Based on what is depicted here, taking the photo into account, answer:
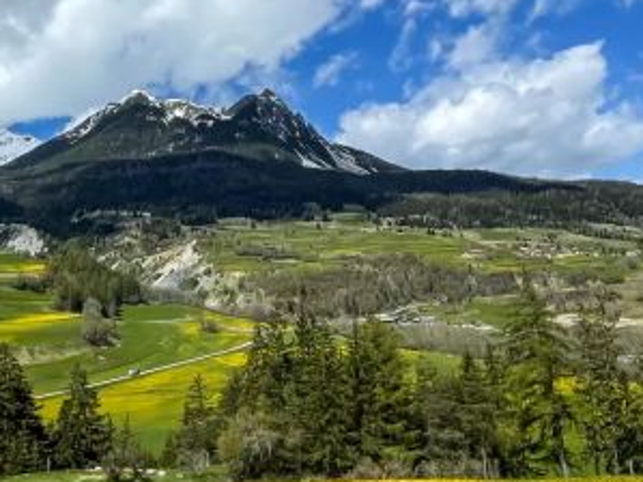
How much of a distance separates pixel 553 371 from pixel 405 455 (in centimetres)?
1404

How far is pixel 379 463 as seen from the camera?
7631 cm

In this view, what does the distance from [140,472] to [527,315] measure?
35.3 metres

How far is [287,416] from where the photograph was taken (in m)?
77.9

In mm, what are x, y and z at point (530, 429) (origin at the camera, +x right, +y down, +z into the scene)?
(17103, 15935, 77444)

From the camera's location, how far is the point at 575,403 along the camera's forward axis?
79.6m

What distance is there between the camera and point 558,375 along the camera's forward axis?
76.6 meters

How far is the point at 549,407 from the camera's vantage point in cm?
7564

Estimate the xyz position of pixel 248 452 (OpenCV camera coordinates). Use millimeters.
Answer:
(-6138, 17631, 74345)

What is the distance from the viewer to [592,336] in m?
81.4

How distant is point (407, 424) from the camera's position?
79.2 meters

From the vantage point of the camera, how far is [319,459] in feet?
251

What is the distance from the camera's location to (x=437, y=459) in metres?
80.0

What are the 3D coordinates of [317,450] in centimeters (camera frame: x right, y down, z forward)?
(-53, 1790, 7670)
